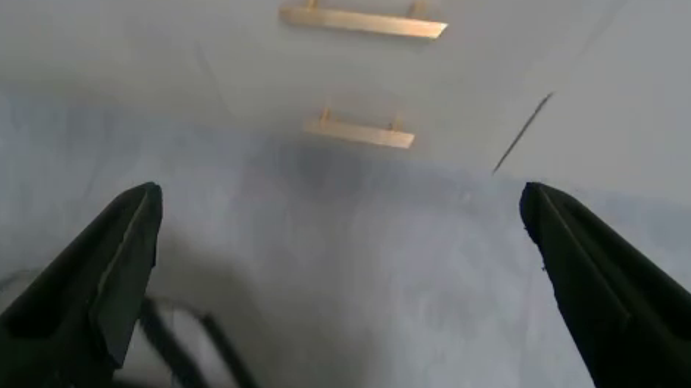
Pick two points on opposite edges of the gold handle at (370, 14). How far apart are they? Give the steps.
Physical span ≈ 13.9 cm
Edge pixels: (292, 6), (442, 22)
Span in the image = √((442 - 292)² + (22 - 6)²) = 151 px
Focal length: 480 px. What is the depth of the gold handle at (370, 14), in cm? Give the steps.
Distance = focal length × physical span / span in the image = 480 × 13.9 / 151 = 44.2 cm
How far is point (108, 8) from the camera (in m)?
0.53
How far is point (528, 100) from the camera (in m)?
0.52
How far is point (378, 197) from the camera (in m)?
0.85
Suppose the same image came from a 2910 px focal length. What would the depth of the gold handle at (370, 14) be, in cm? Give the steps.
Distance = focal length × physical span / span in the image = 2910 × 13.9 / 151 = 267.9 cm
